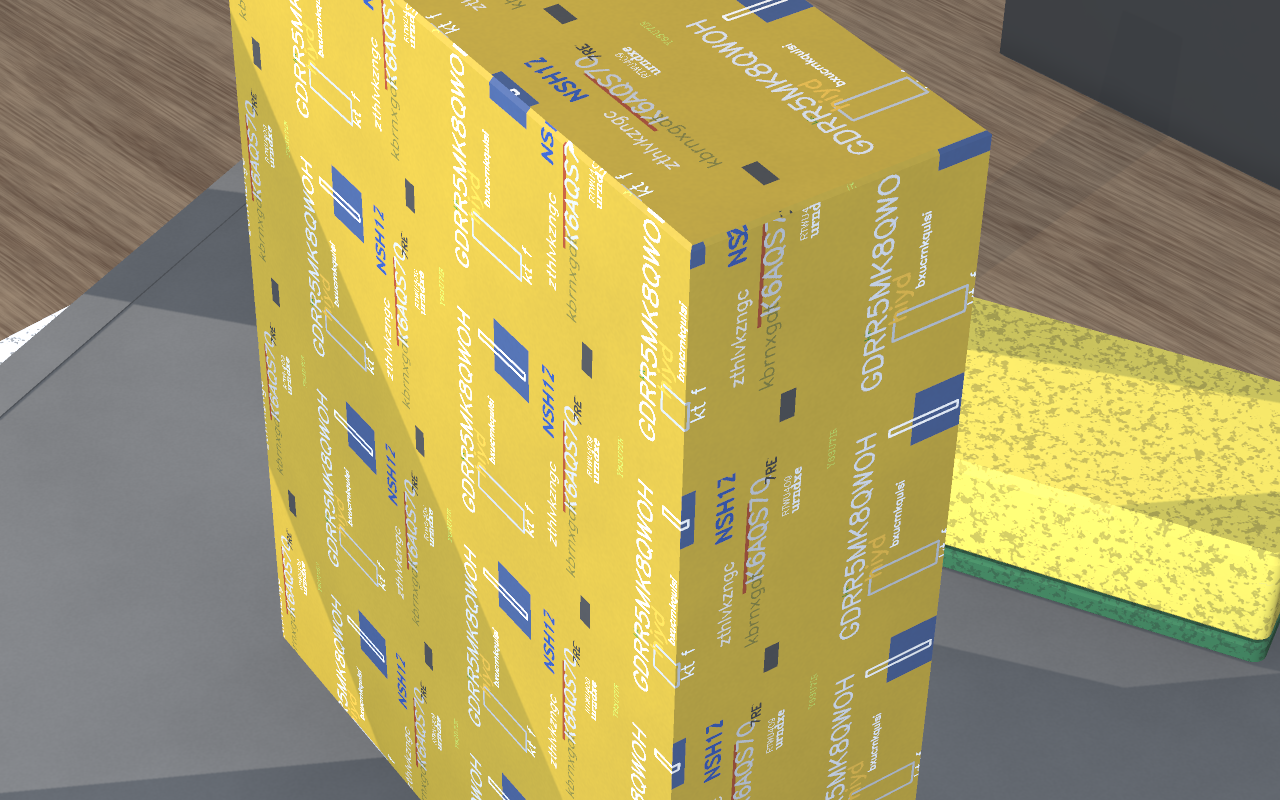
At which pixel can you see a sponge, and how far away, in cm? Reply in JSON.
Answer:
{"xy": [1119, 480], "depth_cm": 63.4}

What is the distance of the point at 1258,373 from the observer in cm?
272.5

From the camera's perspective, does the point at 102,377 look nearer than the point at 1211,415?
No

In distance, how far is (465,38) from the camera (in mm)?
461

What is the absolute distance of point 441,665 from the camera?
560mm

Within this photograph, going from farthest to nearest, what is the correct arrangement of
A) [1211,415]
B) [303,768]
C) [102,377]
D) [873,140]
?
[102,377] → [1211,415] → [303,768] → [873,140]

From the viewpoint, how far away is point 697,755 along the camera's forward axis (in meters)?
0.488

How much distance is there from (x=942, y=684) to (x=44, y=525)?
21.4 centimetres

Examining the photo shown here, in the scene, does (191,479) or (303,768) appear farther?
(191,479)

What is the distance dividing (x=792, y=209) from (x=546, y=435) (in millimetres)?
76

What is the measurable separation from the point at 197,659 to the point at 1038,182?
2.418m

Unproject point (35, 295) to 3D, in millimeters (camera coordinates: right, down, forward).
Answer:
(-599, -104, 2788)

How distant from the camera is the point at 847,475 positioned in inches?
18.50

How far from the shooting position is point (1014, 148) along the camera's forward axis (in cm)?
302.4

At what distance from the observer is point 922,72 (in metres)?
3.140

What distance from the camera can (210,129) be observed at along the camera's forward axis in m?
3.025

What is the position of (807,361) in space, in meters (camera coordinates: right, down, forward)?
(0.027, -0.006, 0.447)

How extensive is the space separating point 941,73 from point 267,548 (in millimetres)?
2547
